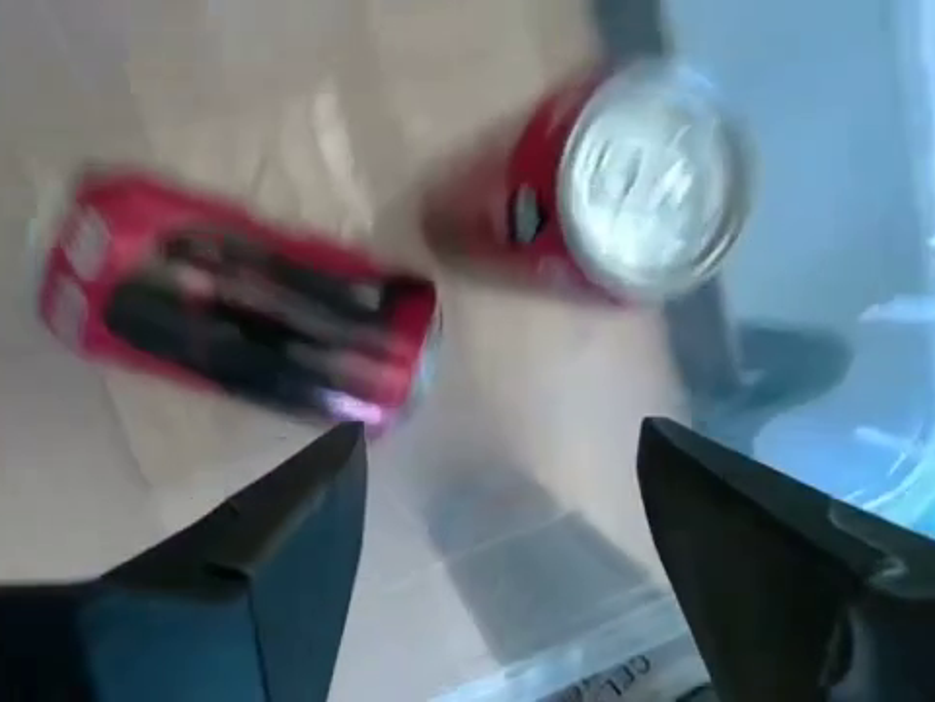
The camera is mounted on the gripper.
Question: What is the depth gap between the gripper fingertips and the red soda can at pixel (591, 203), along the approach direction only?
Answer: About 2.6 in.

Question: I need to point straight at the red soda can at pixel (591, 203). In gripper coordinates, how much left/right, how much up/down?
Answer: 1.1 in to the right and 1.4 in up.

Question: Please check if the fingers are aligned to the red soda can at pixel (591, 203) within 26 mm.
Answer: No.

